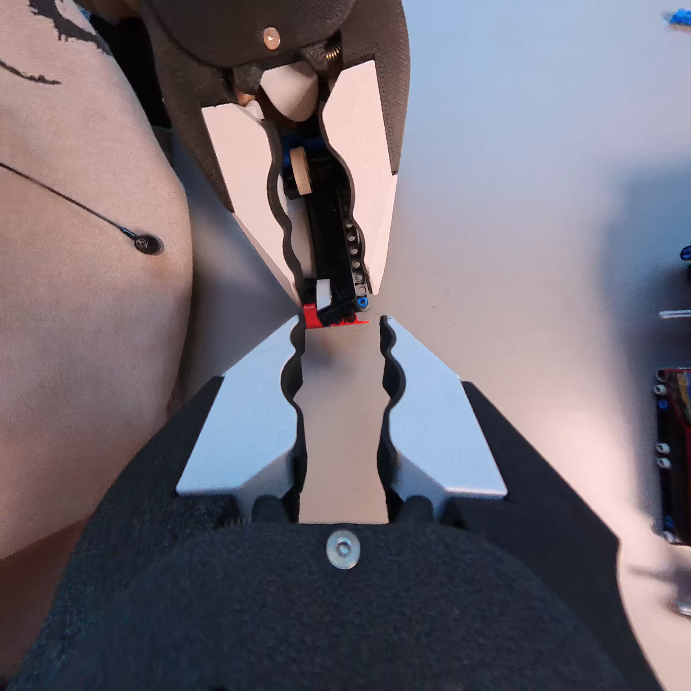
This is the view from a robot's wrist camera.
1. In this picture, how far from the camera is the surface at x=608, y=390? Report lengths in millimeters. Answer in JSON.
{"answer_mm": 168}
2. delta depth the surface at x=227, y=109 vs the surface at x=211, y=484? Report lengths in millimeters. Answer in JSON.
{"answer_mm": 56}
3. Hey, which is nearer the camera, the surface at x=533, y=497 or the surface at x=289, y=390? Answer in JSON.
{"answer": "surface at x=533, y=497"}
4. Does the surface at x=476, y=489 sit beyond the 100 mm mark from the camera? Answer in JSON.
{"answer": false}
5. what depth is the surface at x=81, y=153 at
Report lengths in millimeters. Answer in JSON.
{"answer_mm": 145}
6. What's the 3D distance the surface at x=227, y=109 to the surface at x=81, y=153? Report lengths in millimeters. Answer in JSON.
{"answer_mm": 87}
